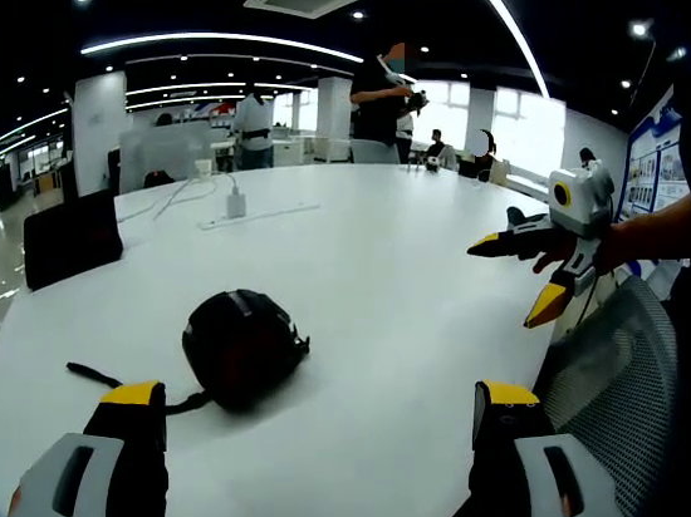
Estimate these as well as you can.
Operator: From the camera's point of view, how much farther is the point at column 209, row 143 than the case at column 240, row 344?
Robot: 87.5 cm
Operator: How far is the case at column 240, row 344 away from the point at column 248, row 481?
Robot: 10.7 cm
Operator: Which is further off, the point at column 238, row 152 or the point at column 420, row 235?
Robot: The point at column 238, row 152
